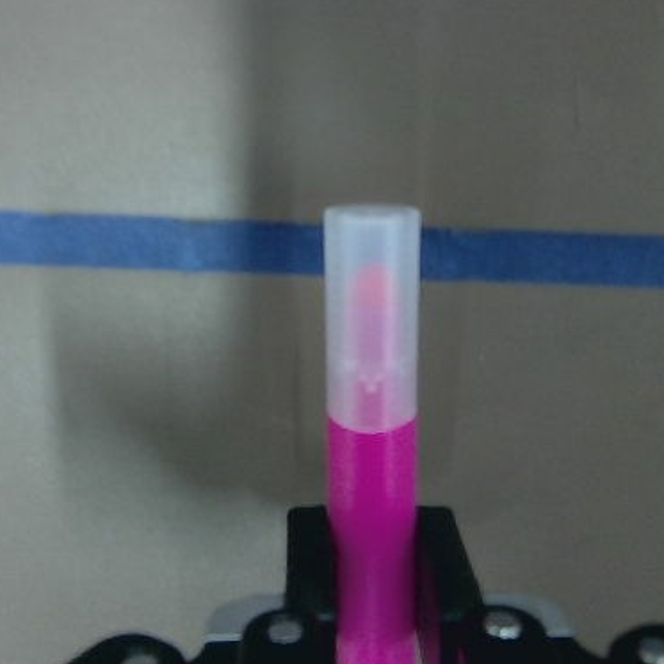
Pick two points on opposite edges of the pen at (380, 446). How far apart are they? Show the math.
Actual size: about 1.5 cm
Endpoints: (330, 446), (415, 446)
Size in the image = 415 - 330 = 85 px
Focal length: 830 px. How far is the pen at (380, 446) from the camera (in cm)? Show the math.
Distance = focal length * actual size / size in the image = 830 * 1.5 / 85 = 14.6 cm
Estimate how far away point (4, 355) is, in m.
0.179
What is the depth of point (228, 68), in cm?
16.9
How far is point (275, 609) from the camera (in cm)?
11.9
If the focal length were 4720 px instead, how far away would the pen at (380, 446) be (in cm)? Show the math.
Distance = focal length * actual size / size in the image = 4720 * 1.5 / 85 = 83.3 cm
